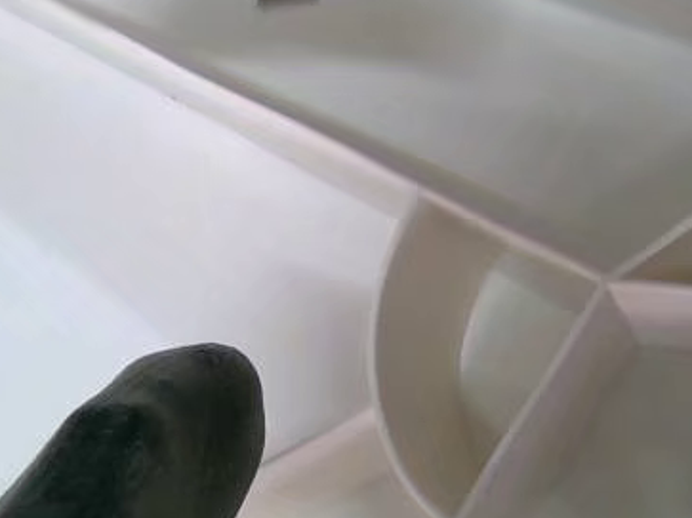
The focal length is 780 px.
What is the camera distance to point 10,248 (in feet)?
0.718

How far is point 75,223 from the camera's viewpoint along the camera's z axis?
0.207 m

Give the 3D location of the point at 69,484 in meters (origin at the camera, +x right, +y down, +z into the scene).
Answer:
(-0.023, 0.019, 0.065)

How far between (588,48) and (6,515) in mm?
133

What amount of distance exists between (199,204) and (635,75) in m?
0.101

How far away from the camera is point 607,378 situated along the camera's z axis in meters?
0.117

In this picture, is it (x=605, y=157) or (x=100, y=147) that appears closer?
(x=605, y=157)

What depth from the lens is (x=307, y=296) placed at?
16.3 centimetres

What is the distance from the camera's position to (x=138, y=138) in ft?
0.657

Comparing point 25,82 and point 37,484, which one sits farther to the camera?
point 25,82

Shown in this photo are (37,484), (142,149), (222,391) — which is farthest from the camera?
(142,149)

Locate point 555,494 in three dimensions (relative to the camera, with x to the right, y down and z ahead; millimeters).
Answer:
(33, 37, 117)

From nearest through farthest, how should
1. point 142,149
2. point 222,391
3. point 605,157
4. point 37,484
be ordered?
point 37,484 → point 222,391 → point 605,157 → point 142,149

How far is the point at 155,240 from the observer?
19.1 centimetres

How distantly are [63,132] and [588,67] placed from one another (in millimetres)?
139

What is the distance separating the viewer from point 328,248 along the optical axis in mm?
164

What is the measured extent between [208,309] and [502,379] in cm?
7.6

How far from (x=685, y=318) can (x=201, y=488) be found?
0.070 m

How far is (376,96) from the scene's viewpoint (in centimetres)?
16.8

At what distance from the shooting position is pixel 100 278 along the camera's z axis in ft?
0.657

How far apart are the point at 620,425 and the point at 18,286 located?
0.551 feet

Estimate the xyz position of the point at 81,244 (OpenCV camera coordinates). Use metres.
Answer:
(-0.067, -0.003, 0.205)

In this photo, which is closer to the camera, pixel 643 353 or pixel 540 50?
pixel 643 353
